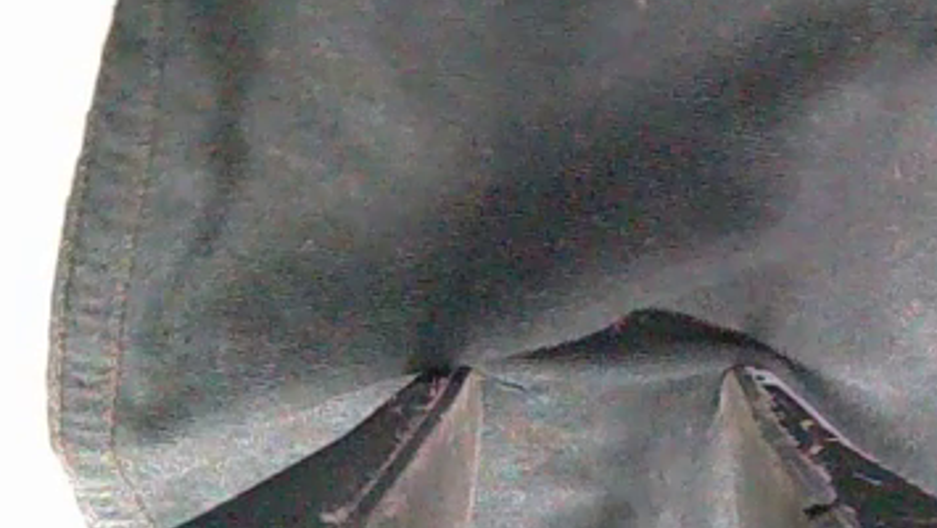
Input: In 3D, how far are the fingertips from the black t-shirt at (x=819, y=80) in centimetres? No need to be exact.
Output: 5 cm
